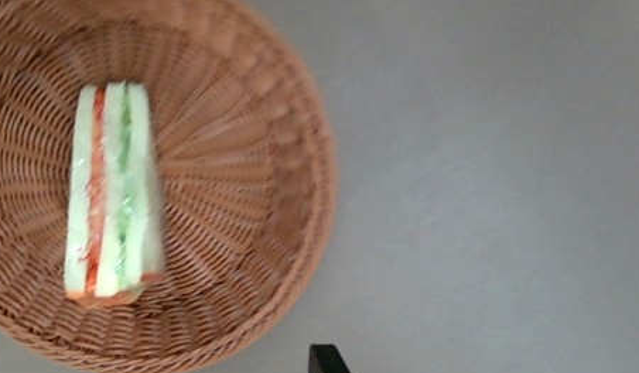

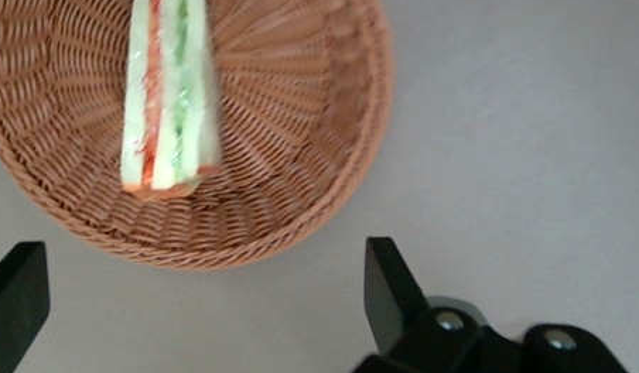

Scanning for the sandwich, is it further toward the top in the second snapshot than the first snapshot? yes
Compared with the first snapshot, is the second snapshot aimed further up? no
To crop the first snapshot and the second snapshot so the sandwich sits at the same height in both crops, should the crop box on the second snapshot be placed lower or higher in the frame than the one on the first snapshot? higher
